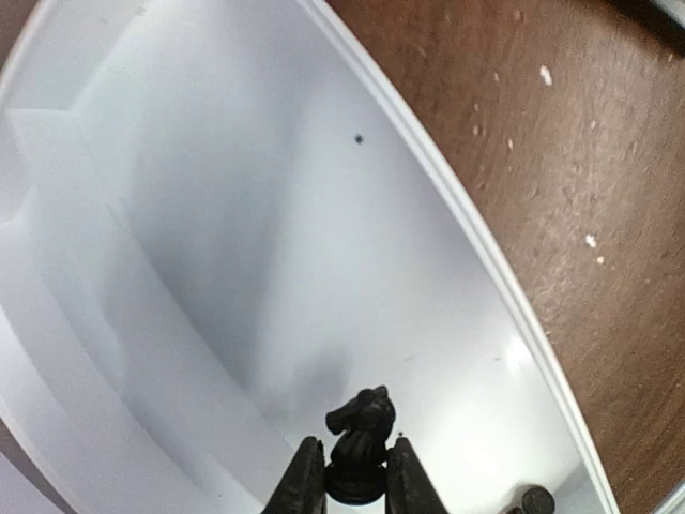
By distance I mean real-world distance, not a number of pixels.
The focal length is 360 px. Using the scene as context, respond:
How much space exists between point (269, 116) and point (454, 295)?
0.076 m

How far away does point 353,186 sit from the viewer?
0.100 metres

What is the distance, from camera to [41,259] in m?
0.141

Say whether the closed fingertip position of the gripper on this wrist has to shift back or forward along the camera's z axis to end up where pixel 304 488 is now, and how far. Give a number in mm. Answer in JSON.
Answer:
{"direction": "back", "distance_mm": 26}

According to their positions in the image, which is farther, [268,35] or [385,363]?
[385,363]

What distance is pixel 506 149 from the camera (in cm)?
9.1

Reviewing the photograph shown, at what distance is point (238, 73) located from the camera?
0.096 meters

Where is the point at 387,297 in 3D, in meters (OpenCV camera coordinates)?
(0.011, 0.009, 0.107)

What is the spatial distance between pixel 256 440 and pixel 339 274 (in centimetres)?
8.4

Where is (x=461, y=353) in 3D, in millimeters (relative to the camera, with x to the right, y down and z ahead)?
(34, 27, 107)

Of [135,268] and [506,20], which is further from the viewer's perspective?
[135,268]

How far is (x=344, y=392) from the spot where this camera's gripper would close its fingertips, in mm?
29

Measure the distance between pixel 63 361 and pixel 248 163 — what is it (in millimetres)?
143

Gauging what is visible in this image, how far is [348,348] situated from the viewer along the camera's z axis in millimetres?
114

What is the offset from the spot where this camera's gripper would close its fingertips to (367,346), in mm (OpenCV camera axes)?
(4, -28, 20)

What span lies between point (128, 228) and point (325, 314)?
0.274 ft

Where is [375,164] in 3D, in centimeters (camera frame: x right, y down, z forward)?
(0.6, -2.8, 9.7)

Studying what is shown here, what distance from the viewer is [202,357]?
128 millimetres

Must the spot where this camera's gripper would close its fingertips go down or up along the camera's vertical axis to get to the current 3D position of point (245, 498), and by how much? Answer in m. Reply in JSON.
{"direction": "down", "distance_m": 0.065}

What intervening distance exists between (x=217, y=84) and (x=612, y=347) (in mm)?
157

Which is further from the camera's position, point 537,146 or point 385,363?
point 385,363

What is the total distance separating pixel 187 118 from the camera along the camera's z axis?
0.103 meters

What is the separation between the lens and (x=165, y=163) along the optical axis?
110mm

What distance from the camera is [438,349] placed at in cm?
10.8

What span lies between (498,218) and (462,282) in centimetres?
2.1
